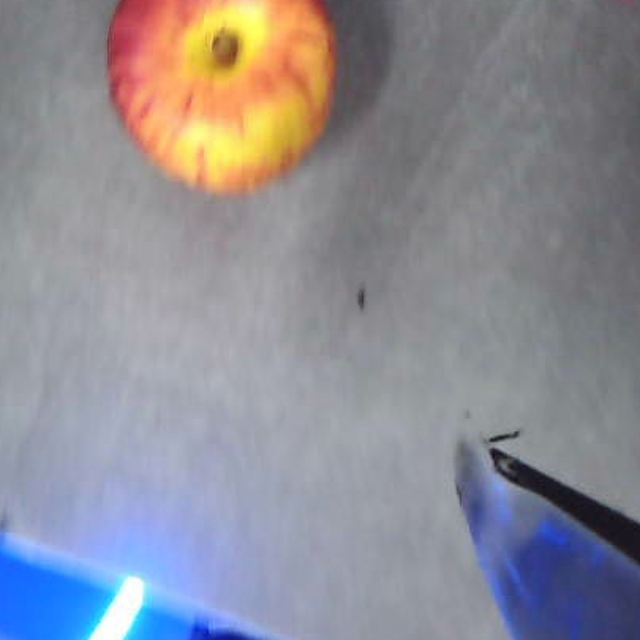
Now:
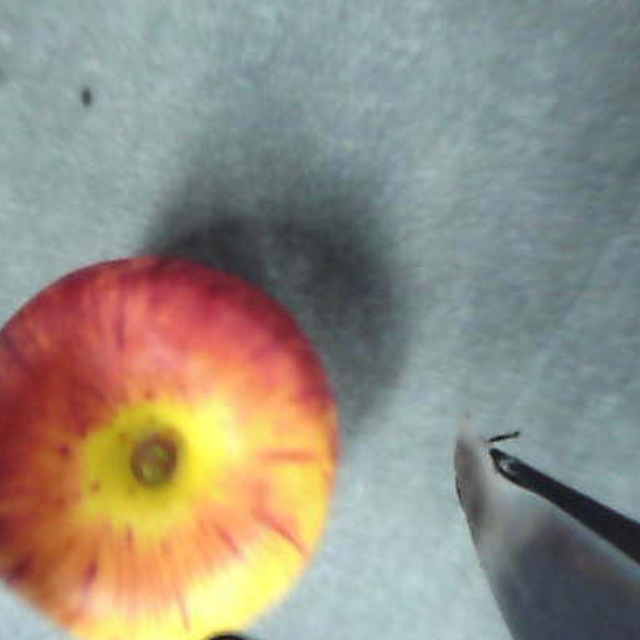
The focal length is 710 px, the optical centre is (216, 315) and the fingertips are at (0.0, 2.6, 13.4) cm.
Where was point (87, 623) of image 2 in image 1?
[185, 135]
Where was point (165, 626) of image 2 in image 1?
[229, 135]
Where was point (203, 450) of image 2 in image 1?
[254, 34]
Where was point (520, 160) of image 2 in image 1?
out of view
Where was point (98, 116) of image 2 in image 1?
out of view
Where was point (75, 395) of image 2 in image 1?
out of view
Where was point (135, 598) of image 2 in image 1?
[213, 117]
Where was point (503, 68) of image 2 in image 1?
out of view
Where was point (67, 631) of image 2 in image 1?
[171, 147]
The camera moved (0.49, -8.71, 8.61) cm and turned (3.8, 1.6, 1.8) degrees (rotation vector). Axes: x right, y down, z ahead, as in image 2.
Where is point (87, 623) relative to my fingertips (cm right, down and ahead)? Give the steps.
Same point in image 1: (185, 135)
Lens distortion: small
Without the rotation = (185, 135) rotated by (-3.8, -1.6, -1.8) degrees = (161, 185)
Shift in y = 185 − 623 = -438 px
Pixels from centre = 185 − 315 = -130 px
Depth = (focal length × move down − pixels from centre × move ahead) ÷ shift = (710 × (-8.71) − (-130) × 8.61) ÷ (-438) = (-6184.1 − (-1119.3)) ÷ (-438) = -5064.8 ÷ (-438) = 11.6 cm
Right of the camera = (x − centre x) × depth ÷ focal length = (87 − 216) × 11.6 ÷ 710 = -2.1 cm
Down from the camera = (y − centre y) × depth ÷ focal length = (623 − 315) × 11.6 ÷ 710 = 5.0 cm
From the fingertips = (right, down, depth) − fingertips = (-2.1, 5.0, 11.6) − (0.0, 2.6, 13.4) = (-2.1, 2.4, -1.8) cm
Between the fingers? maybe
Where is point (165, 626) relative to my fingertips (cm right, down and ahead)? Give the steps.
Same point in image 1: (229, 135)
Lens distortion: small
Without the rotation = (229, 135) rotated by (-3.8, -1.6, -1.8) degrees = (204, 184)
Shift in y = 184 − 626 = -442 px
Pixels from centre = 184 − 315 = -131 px
Depth = (focal length × move down − pixels from centre × move ahead) ÷ shift = (710 × (-8.71) − (-131) × 8.61) ÷ (-442) = (-6184.1 − (-1127.91)) ÷ (-442) = -5056.19 ÷ (-442) = 11.4 cm
Right of the camera = (x − centre x) × depth ÷ focal length = (165 − 216) × 11.4 ÷ 710 = -0.8 cm
Down from the camera = (y − centre y) × depth ÷ focal length = (626 − 315) × 11.4 ÷ 710 = 5.0 cm
From the fingertips = (right, down, depth) − fingertips = (-0.8, 5.0, 11.4) − (0.0, 2.6, 13.4) = (-0.8, 2.4, -2.0) cm
Between the fingers? maybe
